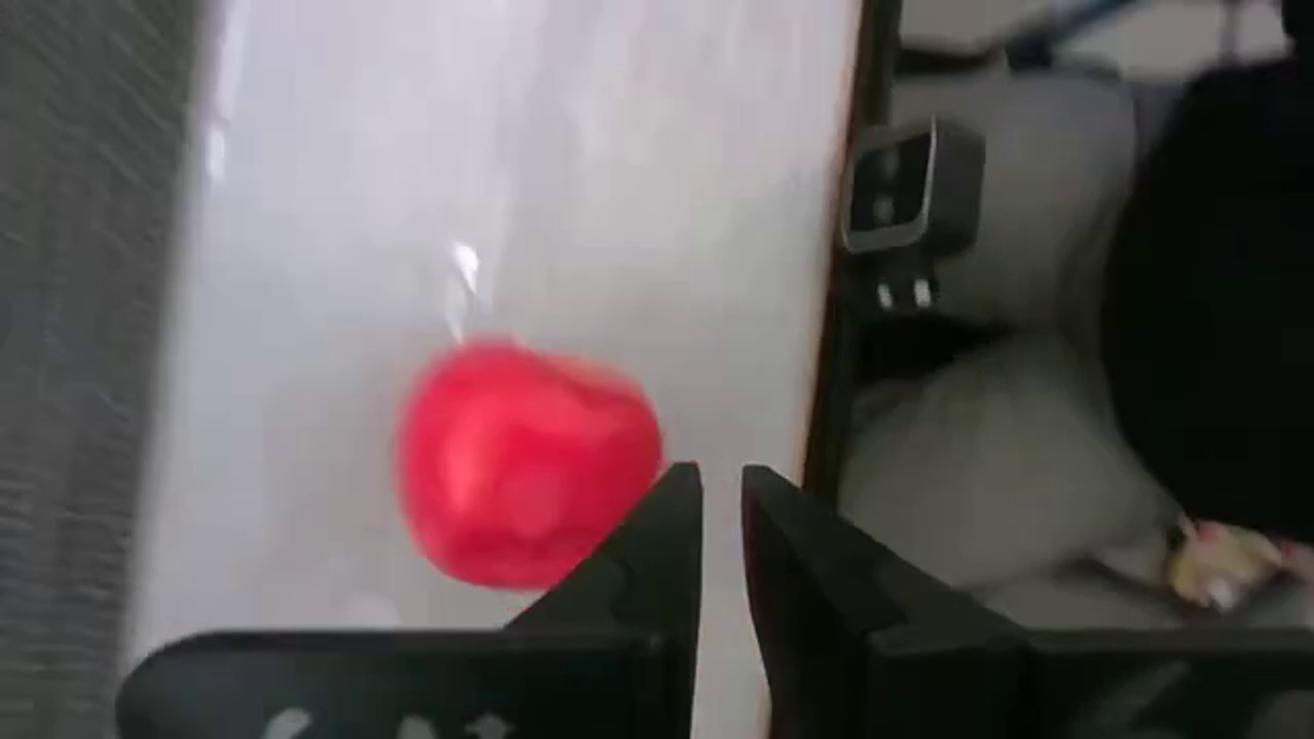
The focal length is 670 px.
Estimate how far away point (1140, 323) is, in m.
0.53
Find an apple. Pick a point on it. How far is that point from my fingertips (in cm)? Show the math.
Where the fingertips would meet: at (724, 491), depth ≈ 11.0 cm
Apple: at (530, 434), depth ≈ 16.9 cm
Forward = object depth - fingertip depth = 16.9 - 11.0 = 5.9 cm
Right of the fingertips ≈ -4.4 cm
Down from the fingertips ≈ -0.4 cm
Straight-line distance = sqrt(forward^2 + right^2 + down^2) = sqrt(5.9^2 + (-4.4)^2 + (-0.4)^2) = 7.4 cm
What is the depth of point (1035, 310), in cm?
62.7
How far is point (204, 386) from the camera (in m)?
0.20
